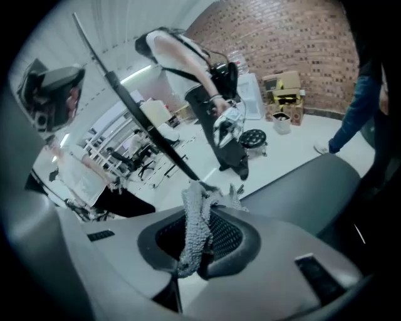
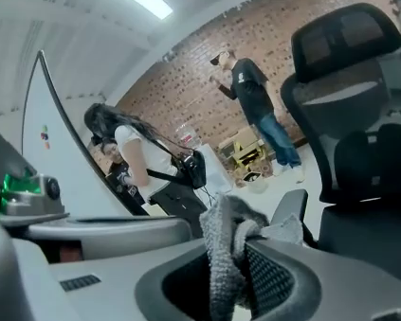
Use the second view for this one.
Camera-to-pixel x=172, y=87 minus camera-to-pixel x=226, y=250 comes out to 171 cm.
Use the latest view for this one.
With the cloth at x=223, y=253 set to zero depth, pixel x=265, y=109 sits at 140 cm.
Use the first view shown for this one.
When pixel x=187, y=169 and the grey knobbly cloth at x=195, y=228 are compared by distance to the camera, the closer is the grey knobbly cloth at x=195, y=228.
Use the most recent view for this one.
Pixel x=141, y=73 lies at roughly 176 cm from the camera.
